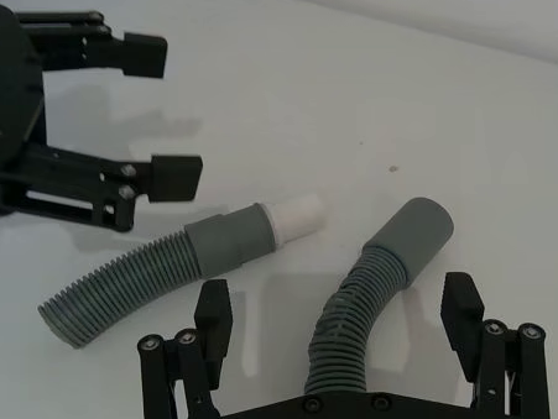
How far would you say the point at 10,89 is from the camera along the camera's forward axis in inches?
6.18

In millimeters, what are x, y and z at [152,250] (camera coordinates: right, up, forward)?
(-54, -18, 214)

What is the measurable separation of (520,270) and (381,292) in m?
0.09

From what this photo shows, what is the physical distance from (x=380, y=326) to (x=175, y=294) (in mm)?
97

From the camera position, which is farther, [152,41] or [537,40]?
[537,40]

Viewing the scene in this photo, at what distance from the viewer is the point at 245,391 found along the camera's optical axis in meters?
0.20

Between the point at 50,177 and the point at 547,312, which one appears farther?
the point at 547,312

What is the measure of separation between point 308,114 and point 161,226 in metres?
0.12

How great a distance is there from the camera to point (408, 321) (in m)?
0.22

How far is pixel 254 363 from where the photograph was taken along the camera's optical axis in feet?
0.69

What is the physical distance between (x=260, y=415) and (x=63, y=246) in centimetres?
17.4

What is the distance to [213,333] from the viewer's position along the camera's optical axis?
153mm

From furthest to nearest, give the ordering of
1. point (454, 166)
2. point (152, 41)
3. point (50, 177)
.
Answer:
point (454, 166) → point (152, 41) → point (50, 177)

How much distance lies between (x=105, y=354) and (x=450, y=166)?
0.691ft

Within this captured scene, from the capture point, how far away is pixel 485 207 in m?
0.27

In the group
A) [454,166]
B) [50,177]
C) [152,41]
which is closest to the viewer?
[50,177]

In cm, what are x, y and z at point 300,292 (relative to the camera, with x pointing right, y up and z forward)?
(1.0, -4.0, 23.1)

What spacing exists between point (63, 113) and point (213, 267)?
0.559 ft

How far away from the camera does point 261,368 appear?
0.21m

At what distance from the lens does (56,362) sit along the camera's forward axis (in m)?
0.21

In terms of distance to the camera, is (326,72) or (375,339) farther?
(326,72)

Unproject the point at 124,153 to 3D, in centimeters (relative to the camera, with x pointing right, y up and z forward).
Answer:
(-8.9, 3.2, 29.3)

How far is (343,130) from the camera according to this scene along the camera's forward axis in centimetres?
30.2
